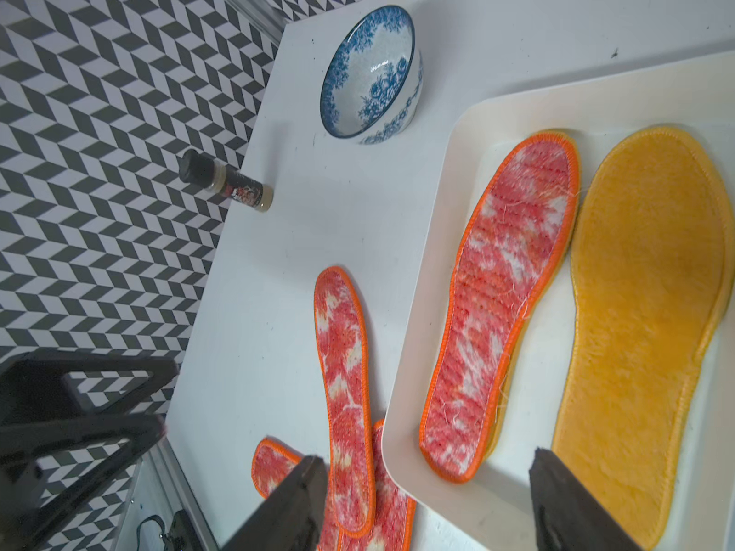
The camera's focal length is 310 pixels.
what sideways move puts the gripper in line with the blue-and-white floral bowl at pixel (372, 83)? (in centimetres) Tell me briefly.
Answer:
Just about 3.7 centimeters left.
How far past the fingertips, in the pointing direction, is the blue-and-white floral bowl? (in centimetres) Tell me briefly.
Answer:
33.4 centimeters forward.
How far to the left or right of where the gripper is pointing is the yellow insole at pixel (654, 238)? (in centimetres) Tell me briefly.
Answer:
Probably 14.5 centimeters right.
What's the remaining forward stroke to the yellow insole at pixel (654, 238)? (in centimetres) Tell me briefly.
Answer:
11.2 centimeters from the fingertips.
